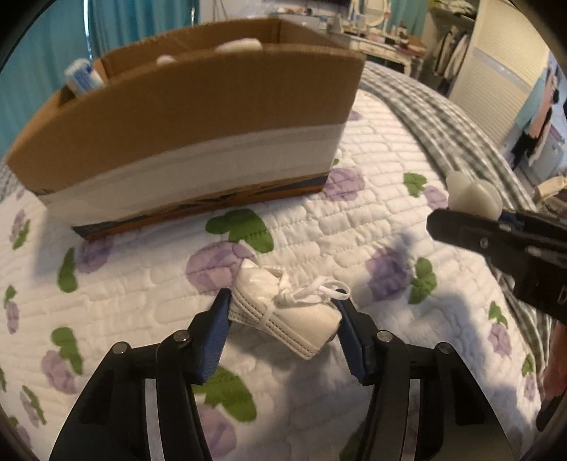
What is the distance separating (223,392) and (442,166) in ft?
1.02

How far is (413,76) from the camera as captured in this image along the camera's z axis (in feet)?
4.68

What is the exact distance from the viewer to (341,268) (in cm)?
14.3

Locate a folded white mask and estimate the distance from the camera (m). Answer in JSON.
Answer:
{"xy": [283, 309], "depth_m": 0.095}

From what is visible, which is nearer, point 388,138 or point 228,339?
point 228,339

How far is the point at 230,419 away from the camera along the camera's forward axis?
88 mm

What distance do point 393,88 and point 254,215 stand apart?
0.37 metres

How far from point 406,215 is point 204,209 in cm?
16.6

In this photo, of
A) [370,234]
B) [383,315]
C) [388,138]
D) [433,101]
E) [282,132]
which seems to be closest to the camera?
[282,132]

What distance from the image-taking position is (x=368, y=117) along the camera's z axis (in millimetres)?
233

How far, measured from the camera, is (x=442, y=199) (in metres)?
0.19

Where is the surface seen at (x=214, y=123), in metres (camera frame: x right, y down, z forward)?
(-0.030, -0.052, 0.087)

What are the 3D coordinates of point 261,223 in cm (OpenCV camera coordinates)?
(-1.4, -1.0, 15.2)

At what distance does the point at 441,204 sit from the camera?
18.4cm

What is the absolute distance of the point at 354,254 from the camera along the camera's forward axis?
0.15 m

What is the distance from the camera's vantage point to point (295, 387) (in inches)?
3.95

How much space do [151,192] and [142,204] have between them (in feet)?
0.04
